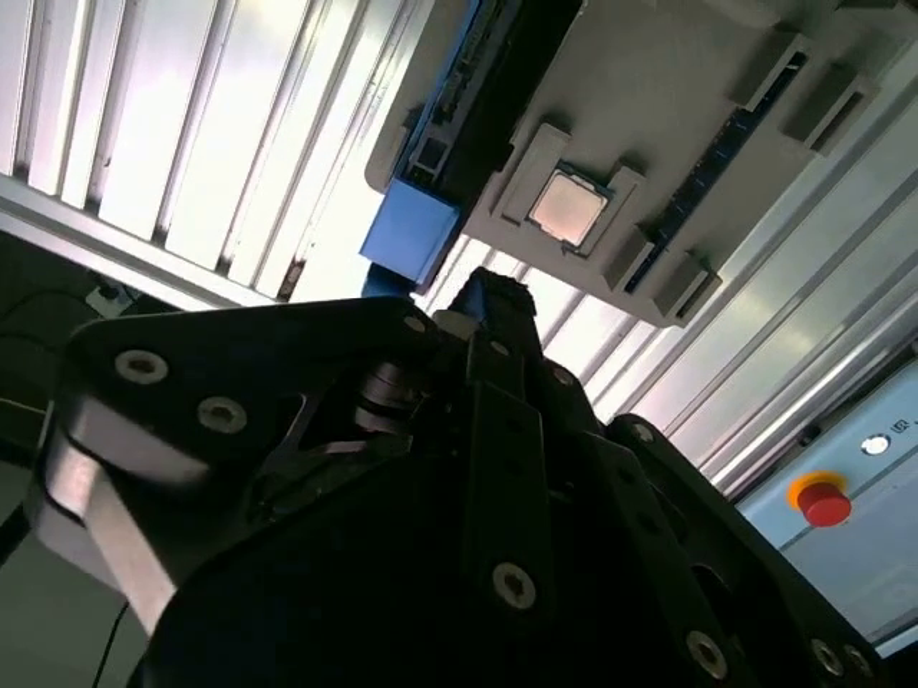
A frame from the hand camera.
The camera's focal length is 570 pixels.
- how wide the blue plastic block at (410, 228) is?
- 0.022 meters
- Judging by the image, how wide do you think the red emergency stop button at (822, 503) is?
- 0.029 meters
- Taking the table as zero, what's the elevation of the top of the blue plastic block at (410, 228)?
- 0.161 meters
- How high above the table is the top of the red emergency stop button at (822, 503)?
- 0.055 meters
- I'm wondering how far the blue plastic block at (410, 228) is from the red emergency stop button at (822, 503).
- 0.352 meters
